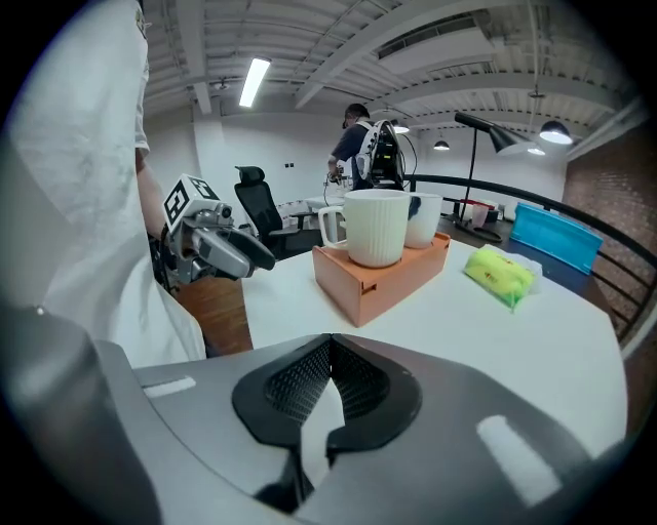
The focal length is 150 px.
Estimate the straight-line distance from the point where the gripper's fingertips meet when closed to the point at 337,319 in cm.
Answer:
12.9

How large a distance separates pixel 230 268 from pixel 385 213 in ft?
0.63

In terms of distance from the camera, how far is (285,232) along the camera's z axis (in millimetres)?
1085

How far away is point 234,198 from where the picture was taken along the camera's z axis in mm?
2899

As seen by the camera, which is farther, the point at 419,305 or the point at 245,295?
the point at 245,295

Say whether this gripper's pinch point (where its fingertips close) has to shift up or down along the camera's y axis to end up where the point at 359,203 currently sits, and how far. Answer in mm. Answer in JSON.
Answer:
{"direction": "up", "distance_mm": 119}

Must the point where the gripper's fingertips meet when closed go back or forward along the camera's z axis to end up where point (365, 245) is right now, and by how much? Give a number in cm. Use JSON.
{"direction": "forward", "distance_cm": 9.2}

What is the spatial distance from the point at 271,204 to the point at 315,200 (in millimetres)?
449

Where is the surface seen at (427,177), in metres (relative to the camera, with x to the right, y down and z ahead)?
(1.104, -0.917, 1.461)

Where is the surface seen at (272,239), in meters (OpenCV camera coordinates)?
(-0.464, -0.164, 1.227)

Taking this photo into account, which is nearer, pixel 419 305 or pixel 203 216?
pixel 203 216

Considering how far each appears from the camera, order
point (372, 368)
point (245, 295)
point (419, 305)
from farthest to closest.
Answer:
point (245, 295), point (419, 305), point (372, 368)

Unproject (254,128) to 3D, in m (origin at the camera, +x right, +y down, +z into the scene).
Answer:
(-1.681, -2.932, 2.673)

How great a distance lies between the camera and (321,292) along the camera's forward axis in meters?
0.29

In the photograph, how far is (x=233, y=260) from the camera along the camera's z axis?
0.17m

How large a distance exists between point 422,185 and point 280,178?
3813 mm

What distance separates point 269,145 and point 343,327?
4119 millimetres

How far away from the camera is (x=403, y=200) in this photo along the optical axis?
17.1 centimetres

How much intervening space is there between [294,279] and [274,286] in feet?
0.15

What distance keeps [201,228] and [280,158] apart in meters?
3.94

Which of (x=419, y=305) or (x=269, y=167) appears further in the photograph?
(x=269, y=167)

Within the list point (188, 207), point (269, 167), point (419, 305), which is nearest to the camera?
point (188, 207)

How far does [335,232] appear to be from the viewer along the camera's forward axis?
1379 mm

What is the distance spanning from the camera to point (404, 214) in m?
0.18

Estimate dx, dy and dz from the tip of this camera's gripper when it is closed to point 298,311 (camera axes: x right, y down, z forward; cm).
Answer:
(-4.5, 3.3, 14.3)

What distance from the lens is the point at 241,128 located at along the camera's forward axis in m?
2.54

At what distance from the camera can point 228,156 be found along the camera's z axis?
2.65m
